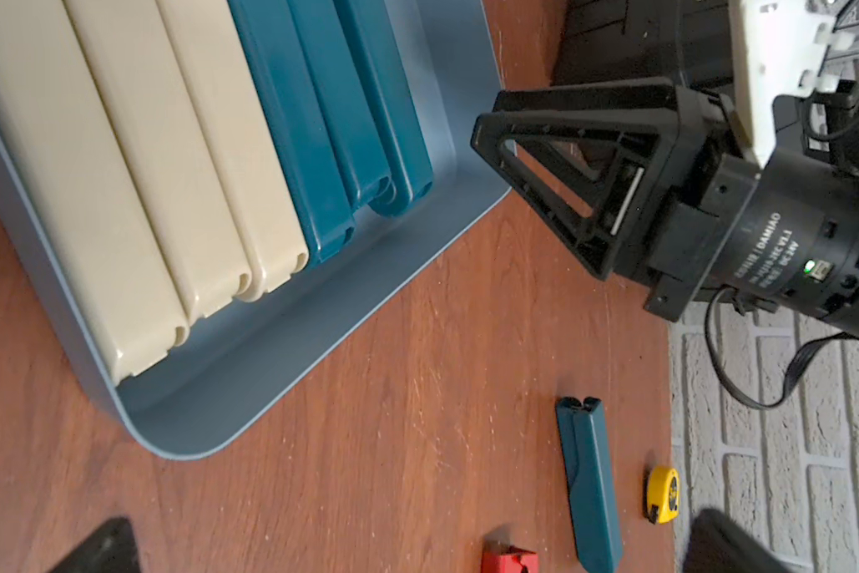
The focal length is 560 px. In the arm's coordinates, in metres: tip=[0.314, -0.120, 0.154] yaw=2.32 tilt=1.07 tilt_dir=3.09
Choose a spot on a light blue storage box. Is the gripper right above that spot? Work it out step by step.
Light blue storage box: pixel (189, 403)
Where the gripper would land: (62, 435)
Error right in the picture ≈ 0.032 m
Error up in the picture ≈ 0.008 m
Picture right, in the arm's axes = (cos(yaw), sin(yaw)) = (cos(2.32), sin(2.32)) = (-0.681, 0.732)
Picture up, in the arm's axes = (-sin(yaw), cos(yaw)) = (-0.732, -0.681)
Move = error right · picture right + error up · picture up = 0.032 · (-0.681, 0.732) + 0.008 · (-0.732, -0.681) = (-0.028, 0.018) m
Goal = tip + move = (0.314, -0.120) + (-0.028, 0.018) = (0.286, -0.102) m
Distance to move = √((-0.028)² + 0.018²) = 0.033 m
Lined up (within 0.02 m)? 0.033 ≥ 0.02, so no
